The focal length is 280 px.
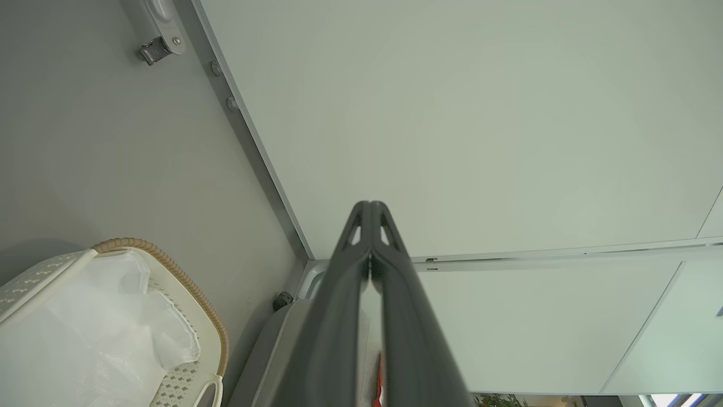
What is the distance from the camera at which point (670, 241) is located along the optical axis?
2.329 feet

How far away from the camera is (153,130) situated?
21.48 inches

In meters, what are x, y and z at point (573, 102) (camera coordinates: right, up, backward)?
(0.444, 0.236, -0.567)

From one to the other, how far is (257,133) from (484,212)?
0.67 metres

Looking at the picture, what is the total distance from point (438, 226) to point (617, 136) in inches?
18.50

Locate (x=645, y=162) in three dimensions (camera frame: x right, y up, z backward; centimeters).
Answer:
(64.6, 11.7, -60.0)

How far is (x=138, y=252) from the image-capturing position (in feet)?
1.16

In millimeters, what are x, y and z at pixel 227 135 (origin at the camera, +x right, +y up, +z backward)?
(-377, 217, -760)

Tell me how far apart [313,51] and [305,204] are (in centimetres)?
41.9

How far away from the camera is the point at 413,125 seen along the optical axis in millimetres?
678

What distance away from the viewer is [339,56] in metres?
0.61

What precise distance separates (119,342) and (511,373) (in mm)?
1330

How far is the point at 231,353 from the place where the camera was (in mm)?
677

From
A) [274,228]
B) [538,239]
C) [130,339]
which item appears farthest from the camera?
[274,228]

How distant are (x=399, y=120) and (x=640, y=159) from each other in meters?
0.56

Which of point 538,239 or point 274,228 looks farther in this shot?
point 274,228

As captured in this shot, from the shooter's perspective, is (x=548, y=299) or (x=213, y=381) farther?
(x=548, y=299)

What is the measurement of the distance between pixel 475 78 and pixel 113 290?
754 millimetres

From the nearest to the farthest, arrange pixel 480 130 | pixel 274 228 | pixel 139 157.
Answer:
pixel 139 157
pixel 480 130
pixel 274 228

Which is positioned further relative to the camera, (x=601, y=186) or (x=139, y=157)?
(x=601, y=186)

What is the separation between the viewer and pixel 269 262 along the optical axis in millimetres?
884

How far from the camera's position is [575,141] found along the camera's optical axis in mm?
611

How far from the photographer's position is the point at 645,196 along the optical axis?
64.8 cm
